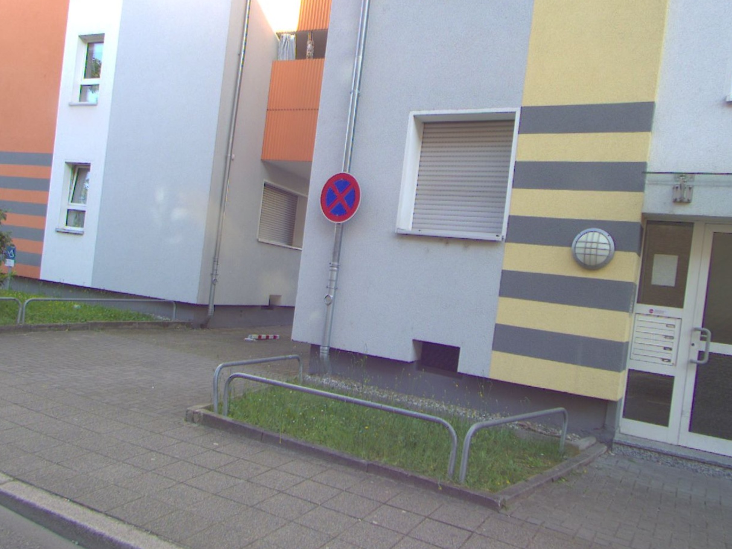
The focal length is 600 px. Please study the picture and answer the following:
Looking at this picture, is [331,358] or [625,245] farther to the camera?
[331,358]

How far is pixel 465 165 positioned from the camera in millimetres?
6969

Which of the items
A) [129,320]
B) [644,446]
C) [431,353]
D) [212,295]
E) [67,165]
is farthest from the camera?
[67,165]

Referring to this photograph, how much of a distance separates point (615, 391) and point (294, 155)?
8.91 metres

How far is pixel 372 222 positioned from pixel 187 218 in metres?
6.08

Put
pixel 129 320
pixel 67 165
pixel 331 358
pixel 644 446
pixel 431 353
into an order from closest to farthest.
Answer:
1. pixel 644 446
2. pixel 431 353
3. pixel 331 358
4. pixel 129 320
5. pixel 67 165

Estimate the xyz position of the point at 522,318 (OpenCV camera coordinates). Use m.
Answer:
(1.62, 0.45, 6.24)

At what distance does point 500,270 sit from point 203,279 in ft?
23.5

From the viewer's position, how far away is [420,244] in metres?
6.84

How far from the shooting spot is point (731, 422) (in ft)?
18.6

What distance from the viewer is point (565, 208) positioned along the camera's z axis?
6117mm

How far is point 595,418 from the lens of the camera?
236 inches

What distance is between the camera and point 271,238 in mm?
14539

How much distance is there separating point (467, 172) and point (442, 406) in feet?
8.43

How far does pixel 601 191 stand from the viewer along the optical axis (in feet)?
19.5

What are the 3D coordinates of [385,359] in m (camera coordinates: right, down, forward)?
(0.23, 0.98, 7.10)

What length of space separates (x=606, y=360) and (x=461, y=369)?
146 centimetres

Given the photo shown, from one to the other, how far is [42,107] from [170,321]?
6325mm

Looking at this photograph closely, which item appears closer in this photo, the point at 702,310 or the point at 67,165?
the point at 702,310

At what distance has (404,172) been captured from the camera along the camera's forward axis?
6969mm

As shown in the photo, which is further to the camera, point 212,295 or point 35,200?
point 35,200

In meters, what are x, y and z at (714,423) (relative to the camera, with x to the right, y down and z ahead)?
(3.34, 1.38, 5.80)

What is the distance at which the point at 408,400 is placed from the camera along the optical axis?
674cm
